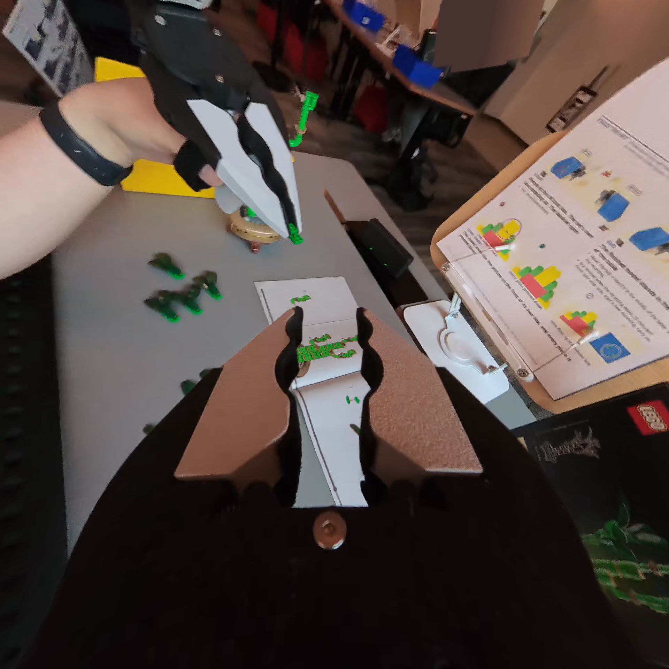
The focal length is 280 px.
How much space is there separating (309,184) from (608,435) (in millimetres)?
710

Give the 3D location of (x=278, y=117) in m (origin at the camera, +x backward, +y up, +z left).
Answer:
(-0.226, 0.174, 0.045)

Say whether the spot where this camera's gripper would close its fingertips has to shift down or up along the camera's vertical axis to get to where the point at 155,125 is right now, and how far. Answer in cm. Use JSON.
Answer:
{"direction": "up", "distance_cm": 14.8}

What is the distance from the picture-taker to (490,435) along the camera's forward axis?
0.234ft

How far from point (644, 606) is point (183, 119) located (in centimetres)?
50.1

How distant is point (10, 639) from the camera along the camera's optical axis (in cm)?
19.3

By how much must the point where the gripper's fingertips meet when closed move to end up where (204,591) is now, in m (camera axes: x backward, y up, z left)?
(0.110, -0.053, 0.018)

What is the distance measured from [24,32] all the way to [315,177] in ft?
3.588

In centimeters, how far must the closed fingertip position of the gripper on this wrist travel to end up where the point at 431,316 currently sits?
48.7

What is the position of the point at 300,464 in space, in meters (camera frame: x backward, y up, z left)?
(-0.338, -0.157, 0.041)

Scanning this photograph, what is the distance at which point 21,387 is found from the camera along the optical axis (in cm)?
26.7

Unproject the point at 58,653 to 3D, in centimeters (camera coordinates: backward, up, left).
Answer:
(-4.0, -4.6, 4.0)

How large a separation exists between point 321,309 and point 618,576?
0.445m

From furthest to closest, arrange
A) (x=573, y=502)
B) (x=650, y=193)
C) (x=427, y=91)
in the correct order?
(x=427, y=91)
(x=650, y=193)
(x=573, y=502)

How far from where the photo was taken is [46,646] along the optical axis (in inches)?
1.63

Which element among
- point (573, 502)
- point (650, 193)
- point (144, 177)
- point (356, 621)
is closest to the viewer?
point (356, 621)

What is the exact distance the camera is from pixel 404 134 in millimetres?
2323

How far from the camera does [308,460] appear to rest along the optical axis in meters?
0.350

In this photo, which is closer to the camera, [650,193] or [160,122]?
[160,122]

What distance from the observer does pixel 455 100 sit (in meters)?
2.036

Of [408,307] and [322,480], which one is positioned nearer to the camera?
[322,480]

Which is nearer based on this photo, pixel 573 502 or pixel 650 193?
pixel 573 502

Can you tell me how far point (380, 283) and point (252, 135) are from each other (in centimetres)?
42.9

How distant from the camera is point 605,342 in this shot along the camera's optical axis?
33.7cm

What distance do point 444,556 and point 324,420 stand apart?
1.135ft

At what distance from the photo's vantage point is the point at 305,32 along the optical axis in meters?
2.995

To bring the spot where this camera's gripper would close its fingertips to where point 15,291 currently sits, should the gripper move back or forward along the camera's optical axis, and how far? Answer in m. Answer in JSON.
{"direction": "forward", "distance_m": 0.155}
